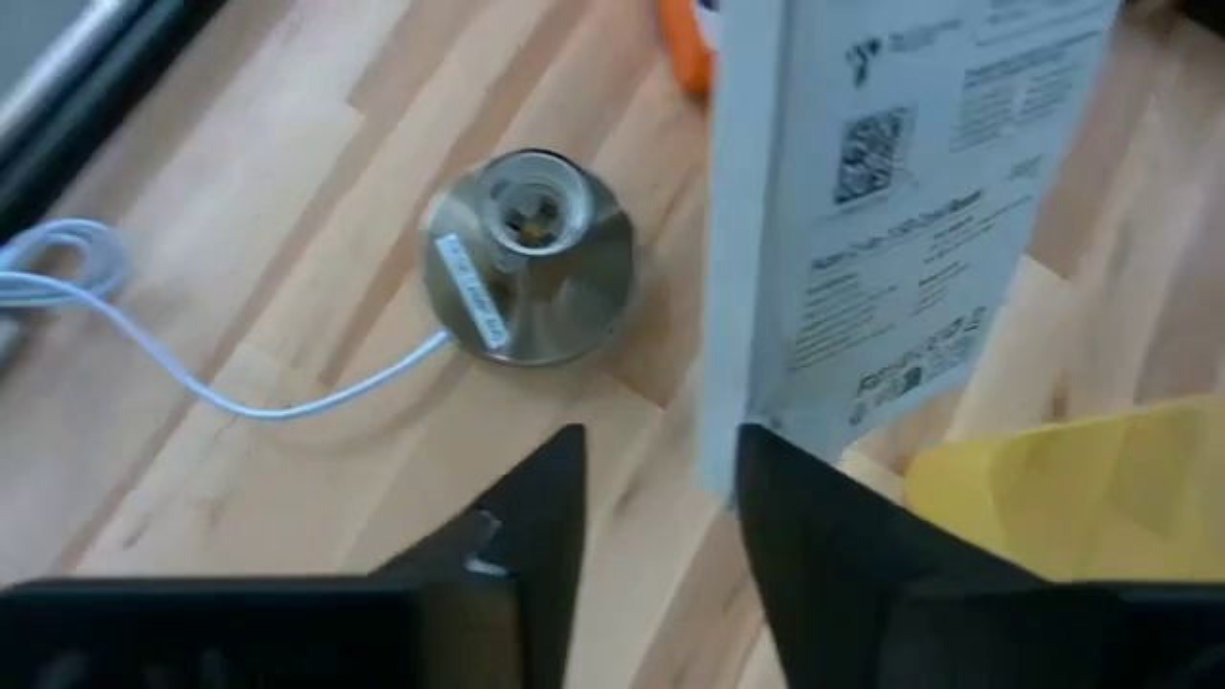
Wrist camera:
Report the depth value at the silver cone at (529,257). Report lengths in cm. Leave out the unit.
21.8

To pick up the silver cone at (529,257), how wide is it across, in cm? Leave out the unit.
9.4

